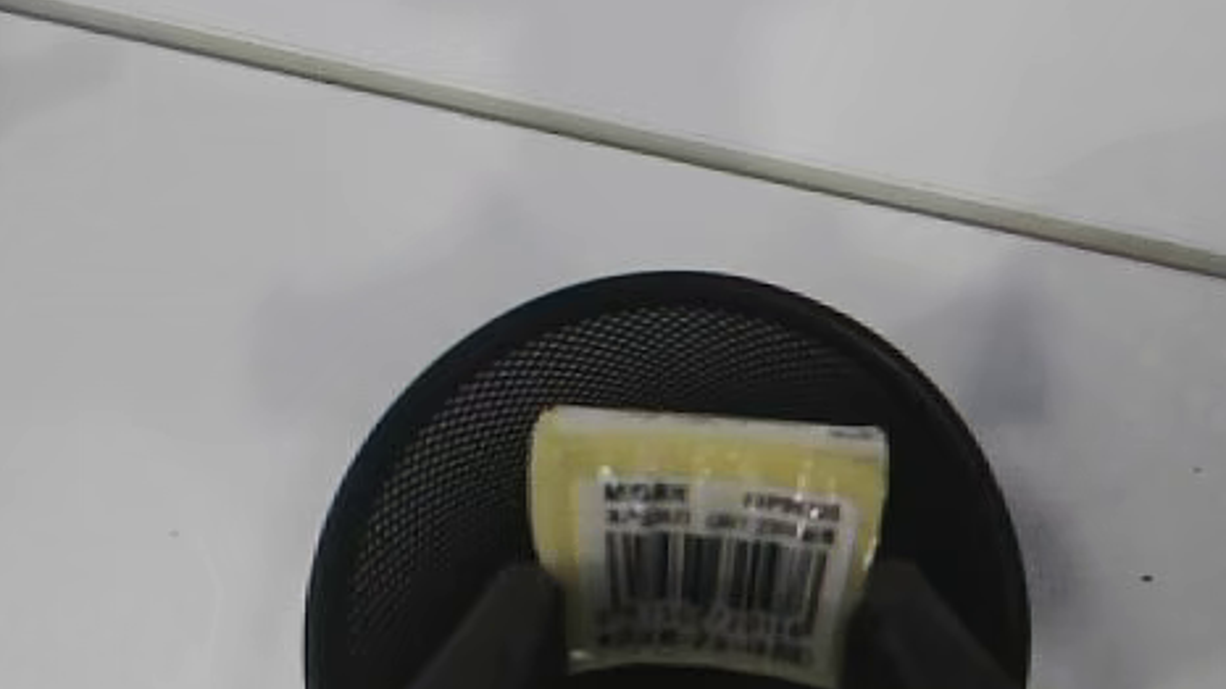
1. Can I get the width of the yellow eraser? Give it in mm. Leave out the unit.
29
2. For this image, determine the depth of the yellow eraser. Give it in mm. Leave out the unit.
111
